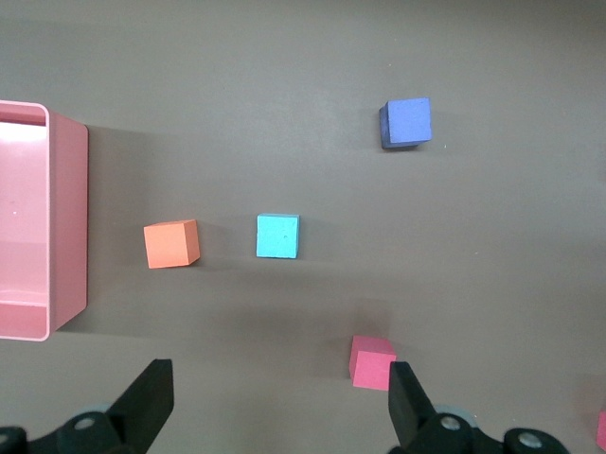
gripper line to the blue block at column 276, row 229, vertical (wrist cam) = 3.3 centimetres up.
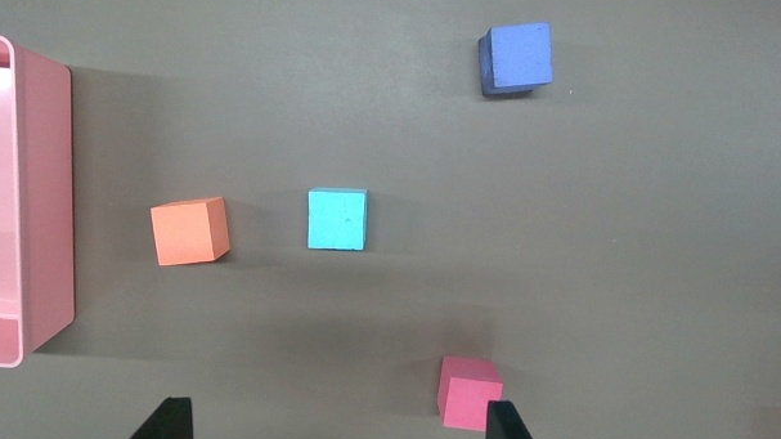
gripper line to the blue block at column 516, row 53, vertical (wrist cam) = 20.1 centimetres up.
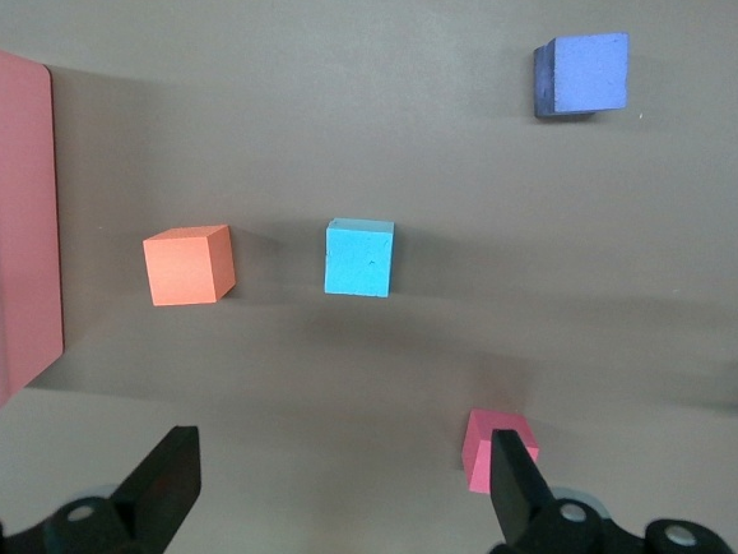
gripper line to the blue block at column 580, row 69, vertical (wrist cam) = 19.0 centimetres up.
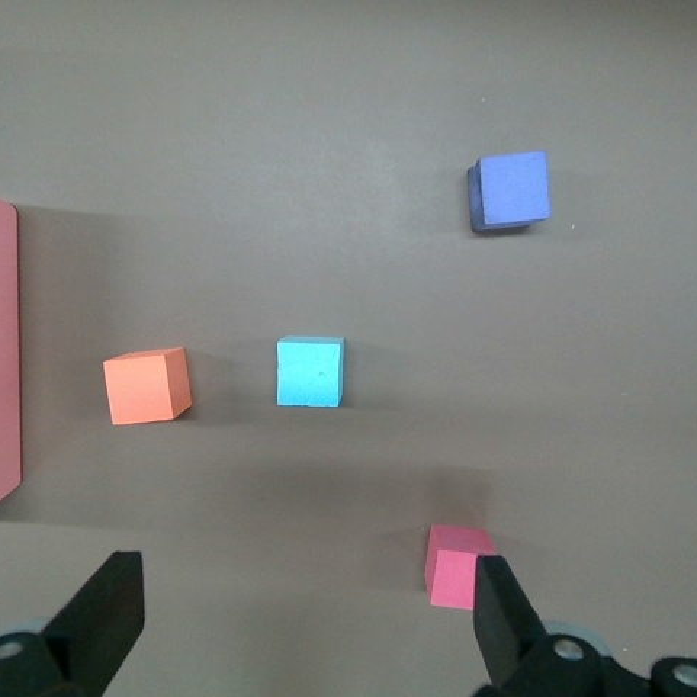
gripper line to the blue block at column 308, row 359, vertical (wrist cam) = 2.7 centimetres up.
